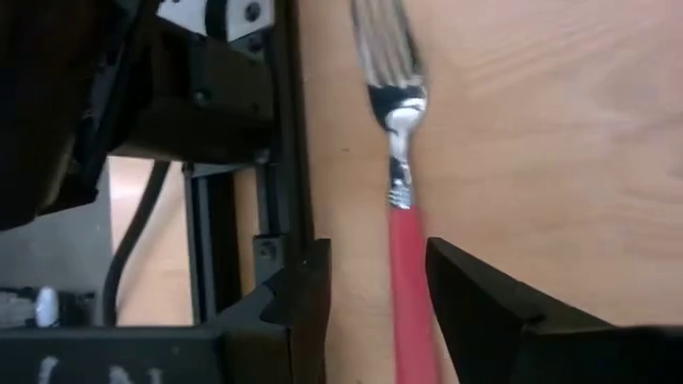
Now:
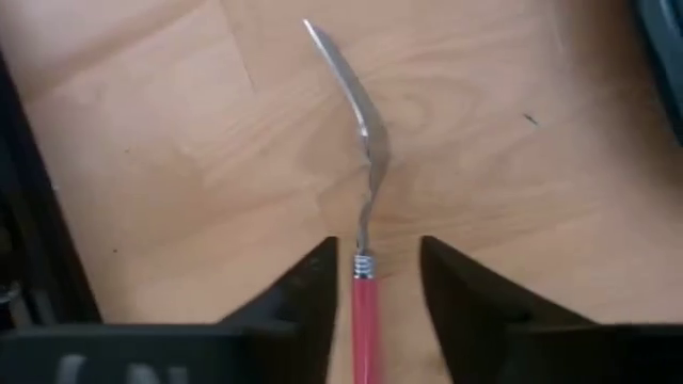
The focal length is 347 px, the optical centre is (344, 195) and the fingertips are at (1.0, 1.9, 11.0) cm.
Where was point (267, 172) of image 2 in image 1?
[552, 96]
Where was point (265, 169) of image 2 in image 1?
[551, 92]
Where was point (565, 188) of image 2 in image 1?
out of view
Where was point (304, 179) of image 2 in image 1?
[602, 114]
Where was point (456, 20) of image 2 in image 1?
out of view
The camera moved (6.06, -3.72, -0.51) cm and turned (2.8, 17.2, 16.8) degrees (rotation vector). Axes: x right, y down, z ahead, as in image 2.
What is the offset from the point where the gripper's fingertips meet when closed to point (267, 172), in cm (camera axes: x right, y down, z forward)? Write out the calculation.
Same point in image 1: (552, 96)
Lens distortion: small
Corrected for the turn = (552, 96) rotated by (-2.8, -17.2, -16.8) degrees = (399, 88)
Shift in x = 399 - 267 = 132 px
Pixels from centre = 399 - 344 = 55 px
Depth = (focal length × move right - pixels from centre × move ahead) / shift = (347 × 6.06 - 55 × (-0.51)) / 132 = (2102.82 - (-28.05)) / 132 = 2130.87 / 132 = 16.1 cm
Right of the camera = (x - centre x) × depth / focal length = (267 - 344) × 16.1 / 347 = -3.6 cm
Down from the camera = (y - centre y) × depth / focal length = (172 - 195) × 16.1 / 347 = -1.1 cm
From the fingertips = (right, down, depth) - fingertips = (-3.6, -1.1, 16.1) - (1.0, 1.9, 11.0) = (-4.6, -3.0, 5.1) cm
Is that point where the fingertips would close? no
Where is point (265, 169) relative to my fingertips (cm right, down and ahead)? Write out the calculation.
Same point in image 1: (551, 92)
Lens distortion: small
Corrected for the turn = (551, 92) rotated by (-2.8, -17.2, -16.8) degrees = (397, 85)
Shift in x = 397 - 265 = 132 px
Pixels from centre = 397 - 344 = 53 px
Depth = (focal length × move right - pixels from centre × move ahead) / shift = (347 × 6.06 - 53 × (-0.51)) / 132 = (2102.82 - (-27.03)) / 132 = 2129.85 / 132 = 16.1 cm
Right of the camera = (x - centre x) × depth / focal length = (265 - 344) × 16.1 / 347 = -3.7 cm
Down from the camera = (y - centre y) × depth / focal length = (169 - 195) × 16.1 / 347 = -1.2 cm
From the fingertips = (right, down, depth) - fingertips = (-3.7, -1.2, 16.1) - (1.0, 1.9, 11.0) = (-4.7, -3.1, 5.1) cm
Is that point where the fingertips would close? no
